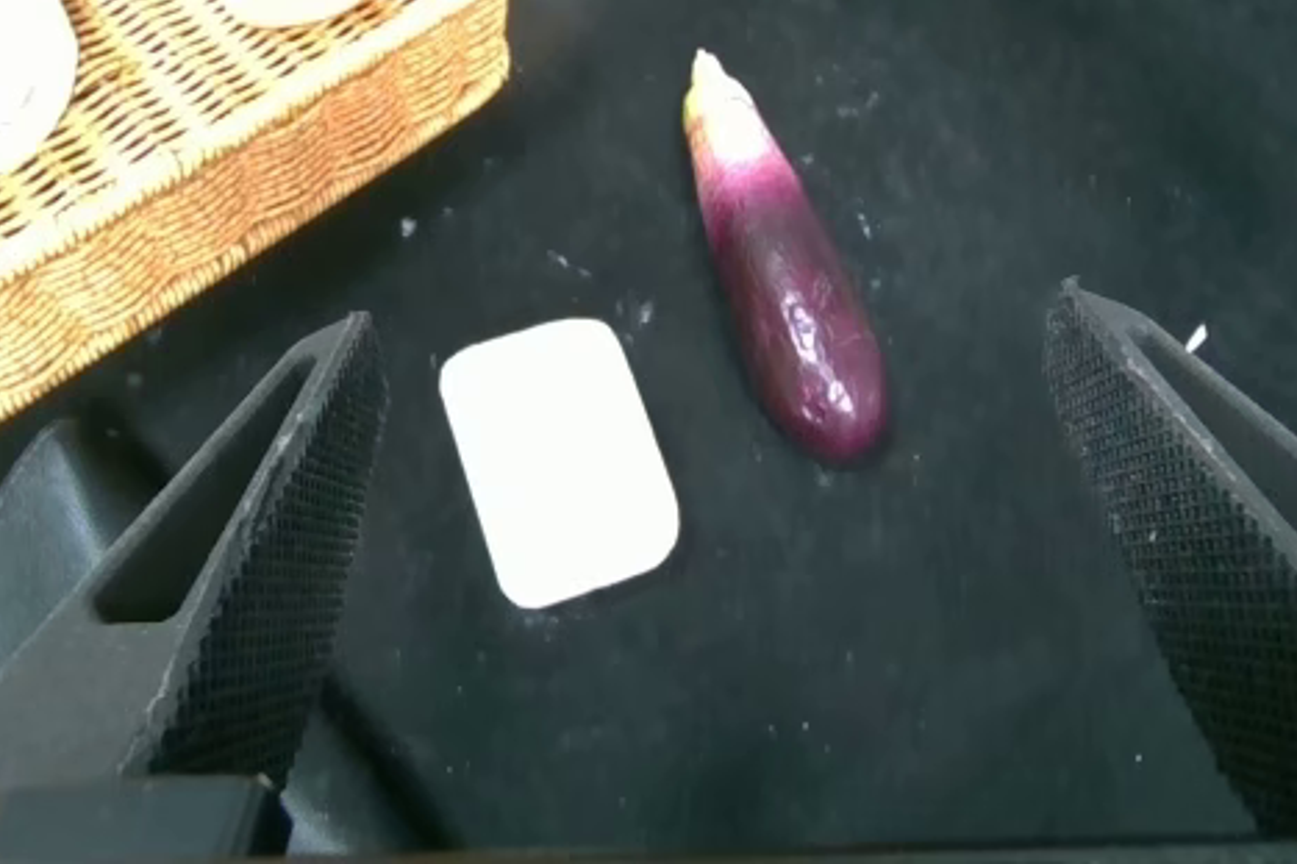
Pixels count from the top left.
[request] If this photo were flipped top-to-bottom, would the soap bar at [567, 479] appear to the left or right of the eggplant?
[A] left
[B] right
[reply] A
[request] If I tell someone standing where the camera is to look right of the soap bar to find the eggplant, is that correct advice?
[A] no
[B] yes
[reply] B
